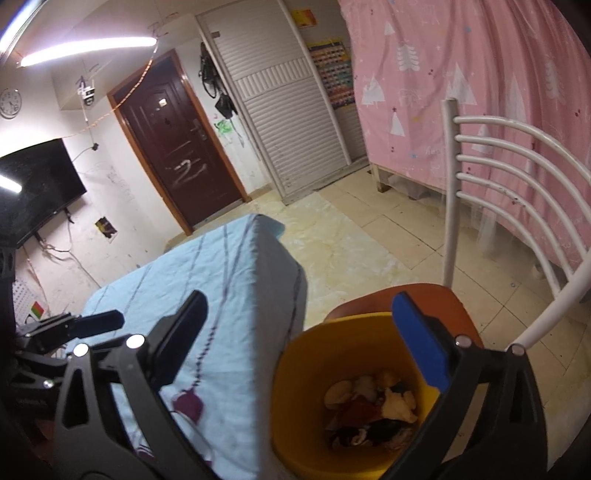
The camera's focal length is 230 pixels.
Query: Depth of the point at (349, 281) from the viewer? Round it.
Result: 46 in
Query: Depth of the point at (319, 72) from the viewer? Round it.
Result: 66 in
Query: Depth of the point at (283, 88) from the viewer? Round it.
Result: 64 in
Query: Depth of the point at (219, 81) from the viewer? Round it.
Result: 60 in
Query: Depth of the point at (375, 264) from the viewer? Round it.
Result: 46 in
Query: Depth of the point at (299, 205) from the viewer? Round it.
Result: 80 in
